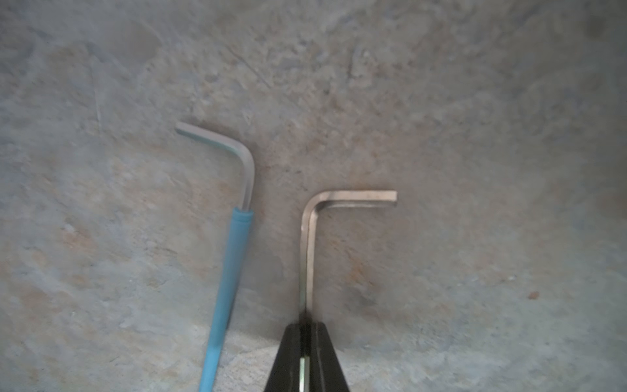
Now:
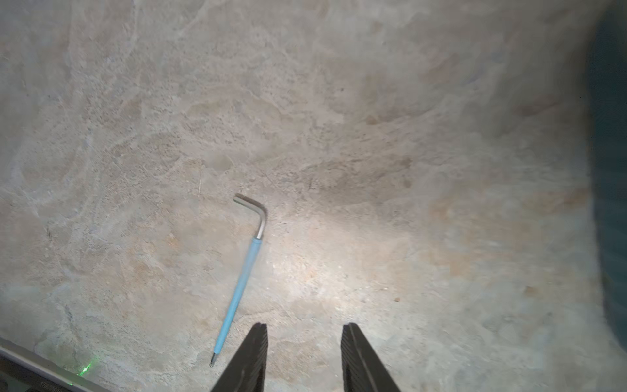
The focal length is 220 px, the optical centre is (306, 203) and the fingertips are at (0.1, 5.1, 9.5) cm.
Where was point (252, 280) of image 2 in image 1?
[245, 294]
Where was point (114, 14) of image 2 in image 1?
out of view
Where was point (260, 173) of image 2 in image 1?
[228, 55]
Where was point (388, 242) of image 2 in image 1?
[527, 182]
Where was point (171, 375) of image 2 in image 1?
out of view
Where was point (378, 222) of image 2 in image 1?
[511, 140]
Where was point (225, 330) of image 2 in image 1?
[209, 381]
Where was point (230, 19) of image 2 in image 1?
out of view
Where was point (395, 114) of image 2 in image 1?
out of view
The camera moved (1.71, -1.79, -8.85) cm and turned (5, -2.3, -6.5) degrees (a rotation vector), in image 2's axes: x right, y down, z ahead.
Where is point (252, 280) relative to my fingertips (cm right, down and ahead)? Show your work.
In image 1: (245, 294)
Lens distortion: small
Without the rotation = (245, 294) rotated by (-5, 2.3, 6.5) degrees = (241, 309)
Shift in y = 309 − 280 = 29 px
Pixels from centre = 309 − 203 = 106 px
Depth = (focal length × move down − pixels from centre × move ahead) ÷ shift = (220 × (-1.79) − 106 × (-8.85)) ÷ 29 = (-393.8 − (-938.1)) ÷ 29 = 544.3 ÷ 29 = 18.8 cm
Right of the camera ≈ -4.6 cm
Down from the camera ≈ 6.1 cm
Offset = (right, down, depth) − fingertips = (-4.6, 6.1, 18.8) − (0.1, 5.1, 9.5) = (-4.7, 1.0, 9.3) cm
If I closed now, would that point be between the fingertips? no
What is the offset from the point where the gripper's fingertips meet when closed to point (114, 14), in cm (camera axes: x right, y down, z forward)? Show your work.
In image 1: out of view, so can't triangulate
Estimated depth ≈ 15.3 cm
Right of the camera ≈ -13.3 cm
Down from the camera ≈ -12.3 cm
Offset = (right, down, depth) − fingertips = (-13.3, -12.3, 15.3) − (0.1, 5.1, 9.5) = (-13.4, -17.4, 5.8) cm
If I closed now, would that point be between the fingertips? no
